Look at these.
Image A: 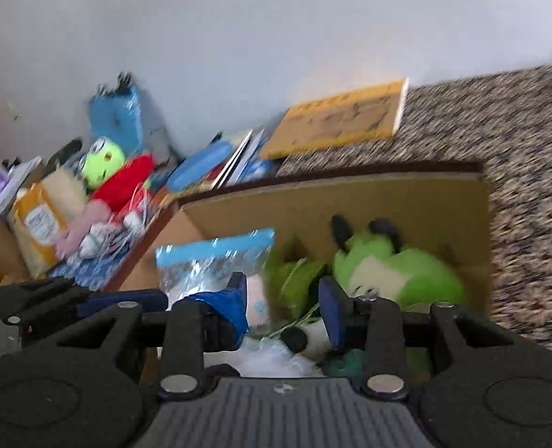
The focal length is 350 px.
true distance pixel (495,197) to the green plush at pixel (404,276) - 187 millimeters.
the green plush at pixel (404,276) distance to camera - 217 millimeters.
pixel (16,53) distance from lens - 996 millimeters.
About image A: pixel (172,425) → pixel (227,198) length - 319 millimeters.
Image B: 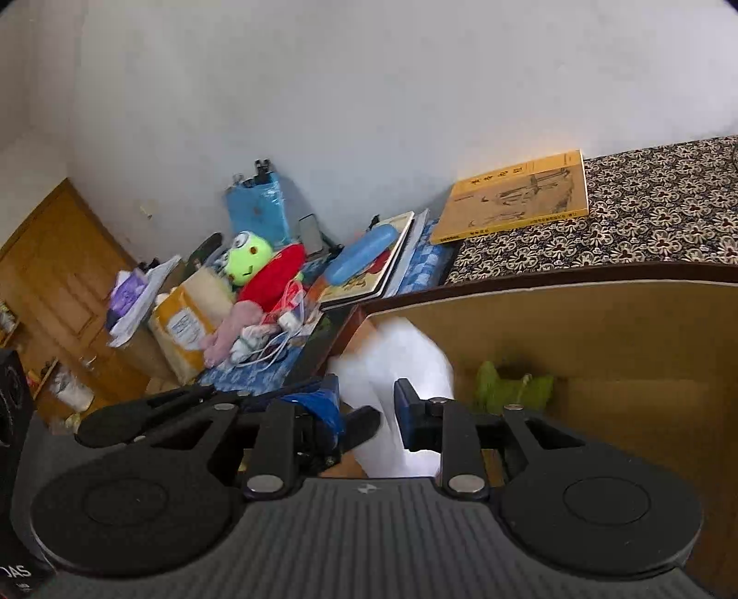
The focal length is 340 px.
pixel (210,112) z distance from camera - 748 millimeters.
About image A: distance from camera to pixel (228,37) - 667 millimeters.
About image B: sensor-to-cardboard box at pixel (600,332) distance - 203 millimeters.
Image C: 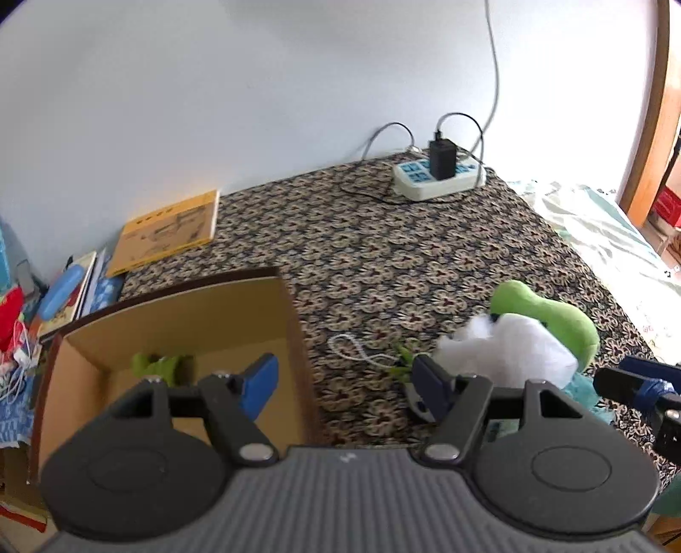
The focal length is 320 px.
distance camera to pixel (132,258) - 519 millimeters.
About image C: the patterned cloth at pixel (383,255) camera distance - 461 millimeters.
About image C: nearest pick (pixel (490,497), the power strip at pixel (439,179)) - Pixel (490,497).
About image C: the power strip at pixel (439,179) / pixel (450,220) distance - 84 millimeters.
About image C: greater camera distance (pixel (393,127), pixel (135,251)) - Pixel (393,127).
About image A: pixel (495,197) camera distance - 317 millimeters.
